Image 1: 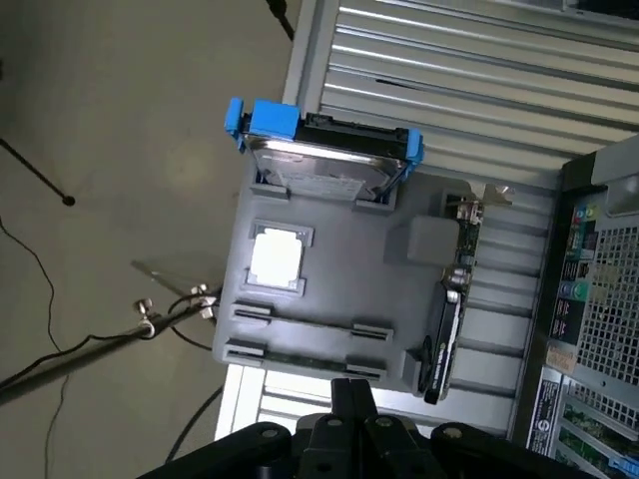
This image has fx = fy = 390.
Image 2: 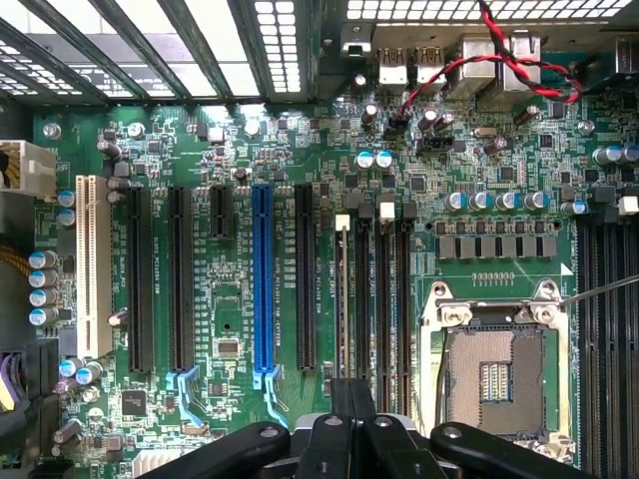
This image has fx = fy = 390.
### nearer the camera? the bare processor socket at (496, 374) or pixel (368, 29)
Pixel (368, 29)

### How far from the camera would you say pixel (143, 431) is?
196 mm

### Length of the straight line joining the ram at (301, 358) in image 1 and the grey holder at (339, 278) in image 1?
83 mm

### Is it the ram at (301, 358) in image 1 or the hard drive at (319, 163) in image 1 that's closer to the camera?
The hard drive

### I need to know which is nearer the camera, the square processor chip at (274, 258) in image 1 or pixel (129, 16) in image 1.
The square processor chip at (274, 258) in image 1

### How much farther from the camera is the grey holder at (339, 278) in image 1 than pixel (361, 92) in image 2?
171 mm

